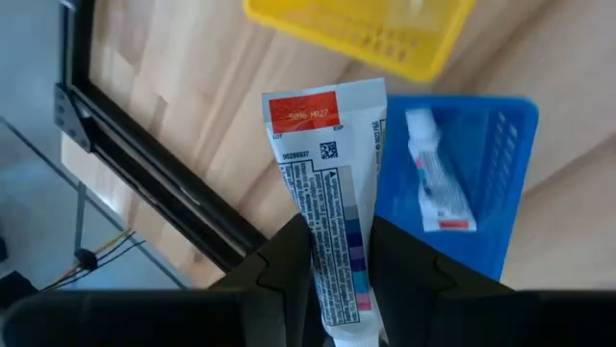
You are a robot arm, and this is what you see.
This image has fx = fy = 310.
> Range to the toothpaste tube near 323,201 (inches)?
That's 3.6 inches.
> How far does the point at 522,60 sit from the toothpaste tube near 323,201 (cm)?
Approximately 16.1 centimeters.
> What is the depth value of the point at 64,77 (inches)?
Around 13.1 inches.
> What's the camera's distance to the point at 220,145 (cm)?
Looks like 30.4 centimeters.
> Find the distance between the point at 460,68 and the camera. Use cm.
19.0 centimeters.
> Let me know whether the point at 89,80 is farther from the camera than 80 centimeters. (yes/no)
no
